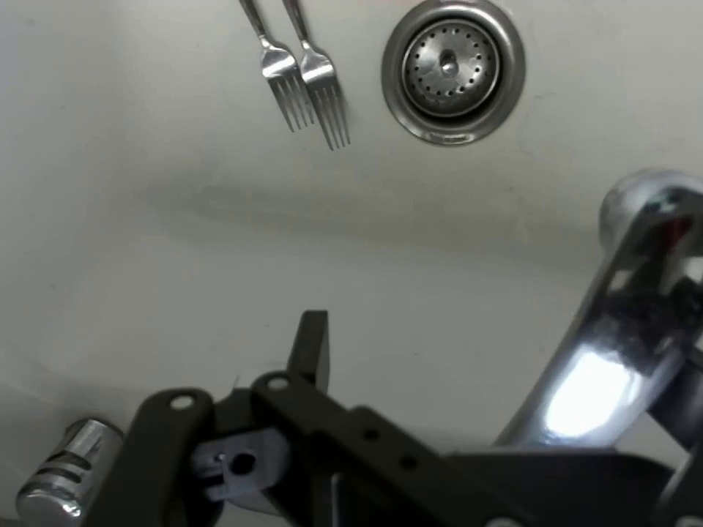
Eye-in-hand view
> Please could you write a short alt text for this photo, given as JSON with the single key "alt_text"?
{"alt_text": "View from above of a white sink with two forks, a metal drain strainer and a chrome faucet, with a black gripper in the foreground."}
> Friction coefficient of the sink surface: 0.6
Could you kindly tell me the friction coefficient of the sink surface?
0.6
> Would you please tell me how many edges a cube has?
12 edges
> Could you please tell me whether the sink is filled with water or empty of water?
The sink is empty of water, with its bottom plainly visible.
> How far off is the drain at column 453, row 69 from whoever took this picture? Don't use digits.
Forty-five centimetres.
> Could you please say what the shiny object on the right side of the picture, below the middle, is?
It is a chrome faucet.
